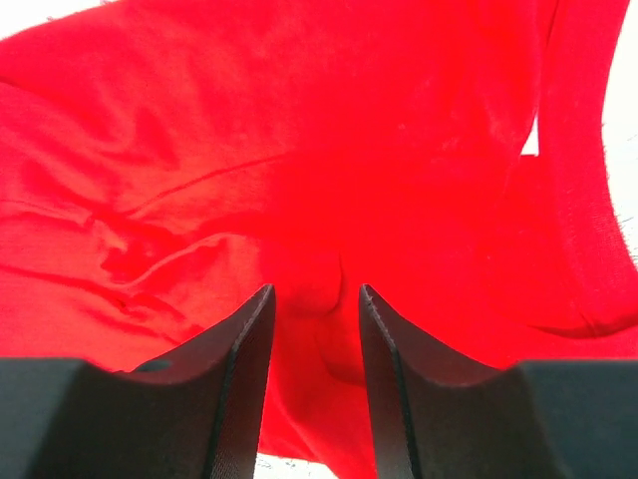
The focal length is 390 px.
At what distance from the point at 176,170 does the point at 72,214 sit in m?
0.06

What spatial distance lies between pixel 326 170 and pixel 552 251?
0.10m

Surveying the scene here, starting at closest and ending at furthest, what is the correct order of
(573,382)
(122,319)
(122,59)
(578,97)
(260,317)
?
(573,382) < (260,317) < (578,97) < (122,59) < (122,319)

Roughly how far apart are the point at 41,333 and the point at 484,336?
0.844 feet

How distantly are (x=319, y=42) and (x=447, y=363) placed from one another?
0.466ft

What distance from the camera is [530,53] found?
15.2 cm

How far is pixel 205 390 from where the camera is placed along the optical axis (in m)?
0.06

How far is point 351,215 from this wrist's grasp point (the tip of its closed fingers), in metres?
0.05

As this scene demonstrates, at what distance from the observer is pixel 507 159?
0.16 metres

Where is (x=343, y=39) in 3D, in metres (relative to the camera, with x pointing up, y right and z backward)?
(0.085, 0.010, -0.162)

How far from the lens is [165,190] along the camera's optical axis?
19.6cm

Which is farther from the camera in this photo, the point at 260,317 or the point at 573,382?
the point at 260,317

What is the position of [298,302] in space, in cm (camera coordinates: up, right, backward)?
(-2.8, -1.0, -18.9)

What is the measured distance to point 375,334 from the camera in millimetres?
102

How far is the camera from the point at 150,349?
0.22 meters

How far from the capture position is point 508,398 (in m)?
0.04

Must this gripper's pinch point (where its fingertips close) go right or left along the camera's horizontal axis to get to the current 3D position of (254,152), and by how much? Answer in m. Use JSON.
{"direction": "left", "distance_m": 0.029}

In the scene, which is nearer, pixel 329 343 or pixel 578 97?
pixel 578 97

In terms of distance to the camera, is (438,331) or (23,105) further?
(23,105)

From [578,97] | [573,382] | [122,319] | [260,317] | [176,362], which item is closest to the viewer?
[573,382]

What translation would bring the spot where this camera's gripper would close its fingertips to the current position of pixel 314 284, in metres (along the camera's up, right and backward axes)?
(0.000, -0.001, -0.037)

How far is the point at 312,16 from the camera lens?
0.532 feet

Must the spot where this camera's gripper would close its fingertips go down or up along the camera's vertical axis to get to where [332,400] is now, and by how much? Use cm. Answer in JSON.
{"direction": "down", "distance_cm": 5.8}

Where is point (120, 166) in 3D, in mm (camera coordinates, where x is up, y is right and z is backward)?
(39, -101, -197)

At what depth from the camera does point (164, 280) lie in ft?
0.66

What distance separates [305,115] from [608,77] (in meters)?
0.12

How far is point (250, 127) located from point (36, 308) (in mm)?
179
